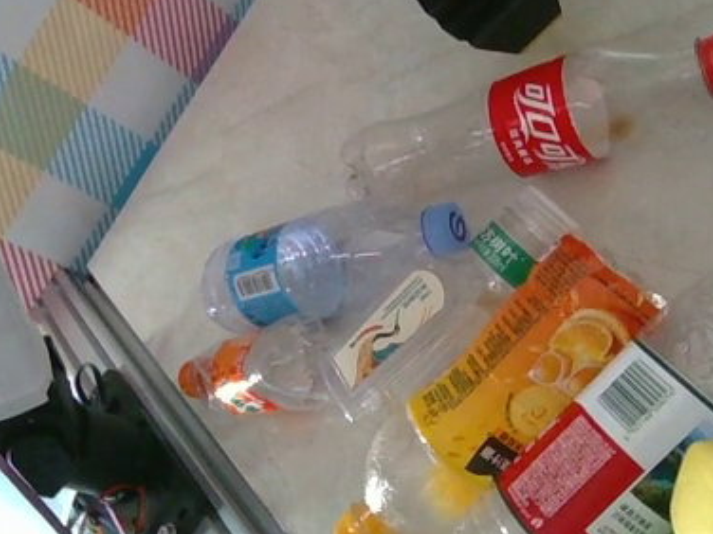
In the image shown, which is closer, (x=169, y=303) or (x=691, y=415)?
(x=691, y=415)

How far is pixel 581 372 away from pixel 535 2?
22.1 centimetres

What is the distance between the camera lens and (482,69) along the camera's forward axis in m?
0.531

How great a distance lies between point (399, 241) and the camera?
46.1 cm

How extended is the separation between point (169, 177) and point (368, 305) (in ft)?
1.183

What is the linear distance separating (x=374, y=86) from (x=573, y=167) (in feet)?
0.674

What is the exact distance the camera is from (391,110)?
0.575m

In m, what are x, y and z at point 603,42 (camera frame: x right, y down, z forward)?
(0.156, -0.142, 0.474)

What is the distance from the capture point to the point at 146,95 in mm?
815

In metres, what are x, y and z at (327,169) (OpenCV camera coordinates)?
(-0.024, -0.079, 0.598)

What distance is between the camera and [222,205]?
671 millimetres

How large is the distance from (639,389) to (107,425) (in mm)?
391

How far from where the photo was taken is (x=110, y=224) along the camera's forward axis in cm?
85.1

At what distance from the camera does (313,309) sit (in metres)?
0.491

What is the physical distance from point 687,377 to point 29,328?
36.8 cm

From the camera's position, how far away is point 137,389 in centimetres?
64.7

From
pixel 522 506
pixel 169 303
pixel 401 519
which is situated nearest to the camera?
pixel 522 506

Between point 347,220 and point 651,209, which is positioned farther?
point 347,220

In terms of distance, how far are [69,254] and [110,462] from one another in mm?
356

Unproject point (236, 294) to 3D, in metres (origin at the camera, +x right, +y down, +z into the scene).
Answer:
(-0.083, 0.018, 0.507)

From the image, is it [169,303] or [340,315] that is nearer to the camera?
[340,315]

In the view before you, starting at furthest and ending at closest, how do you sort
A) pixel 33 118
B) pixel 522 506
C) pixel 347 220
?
pixel 33 118
pixel 347 220
pixel 522 506

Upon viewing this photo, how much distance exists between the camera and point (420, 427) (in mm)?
380
